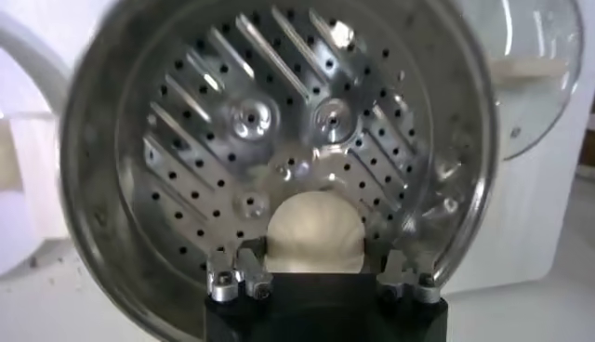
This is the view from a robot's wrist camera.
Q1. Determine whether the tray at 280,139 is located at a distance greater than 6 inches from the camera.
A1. yep

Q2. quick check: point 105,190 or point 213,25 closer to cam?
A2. point 105,190

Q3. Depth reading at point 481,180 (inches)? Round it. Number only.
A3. 10

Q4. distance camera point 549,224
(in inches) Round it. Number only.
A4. 23

